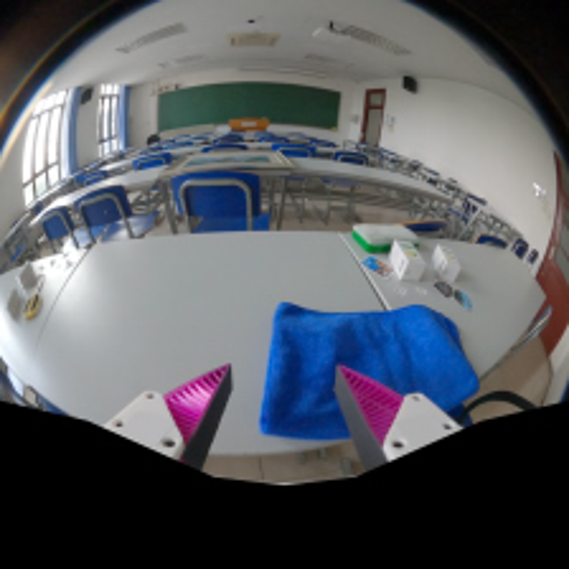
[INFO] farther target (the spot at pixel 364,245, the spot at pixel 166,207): the spot at pixel 166,207
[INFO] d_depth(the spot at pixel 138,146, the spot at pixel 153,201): 2.916 m
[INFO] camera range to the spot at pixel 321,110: 5.175 m
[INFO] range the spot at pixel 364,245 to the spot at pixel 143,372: 0.438 m
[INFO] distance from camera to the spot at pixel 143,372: 0.201 m
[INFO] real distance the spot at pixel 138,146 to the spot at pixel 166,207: 6.594 m
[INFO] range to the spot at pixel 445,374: 0.201 m
